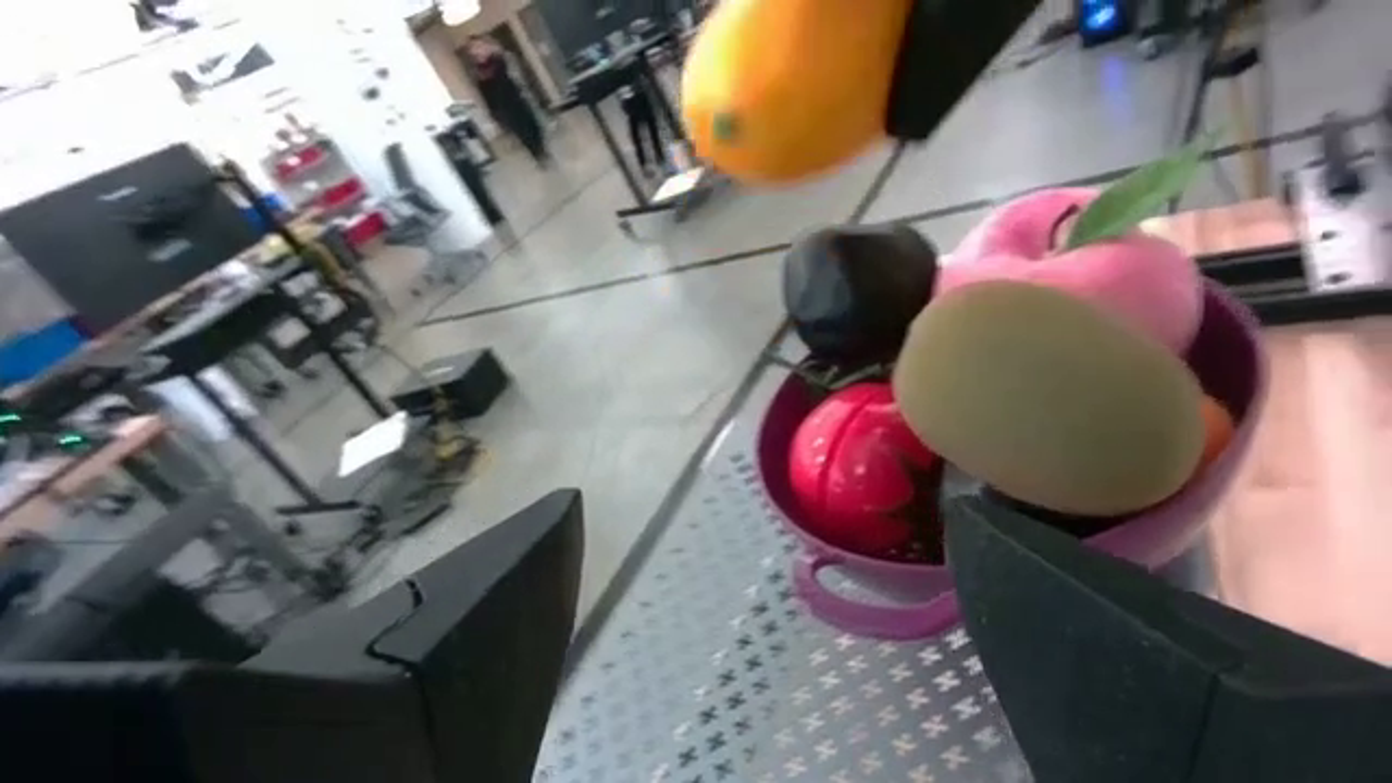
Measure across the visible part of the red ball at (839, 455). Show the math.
Physical size ≈ 4.5 cm
Edges: (792, 439), (923, 486)
Apparent size = √((923 - 792)² + (486 - 439)²) = 139 px
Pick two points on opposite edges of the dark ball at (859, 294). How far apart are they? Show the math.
Physical size ≈ 5.0 cm
Edges: (856, 224), (863, 365)
Apparent size = √((863 - 856)² + (365 - 224)²) = 141 px
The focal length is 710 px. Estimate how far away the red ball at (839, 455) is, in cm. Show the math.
Depth = focal length · physical size / apparent size = 710 · 4.5 / 139 = 23.0 cm
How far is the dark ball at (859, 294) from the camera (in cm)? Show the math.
Depth = focal length · physical size / apparent size = 710 · 5.0 / 141 = 25.2 cm
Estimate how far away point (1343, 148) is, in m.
0.525
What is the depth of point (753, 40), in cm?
14.4
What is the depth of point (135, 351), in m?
2.645
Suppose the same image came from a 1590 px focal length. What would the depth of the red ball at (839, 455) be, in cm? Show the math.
Depth = focal length · physical size / apparent size = 1590 · 4.5 / 139 = 51.5 cm
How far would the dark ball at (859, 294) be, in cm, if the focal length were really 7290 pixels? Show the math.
Depth = focal length · physical size / apparent size = 7290 · 5.0 / 141 = 258.5 cm
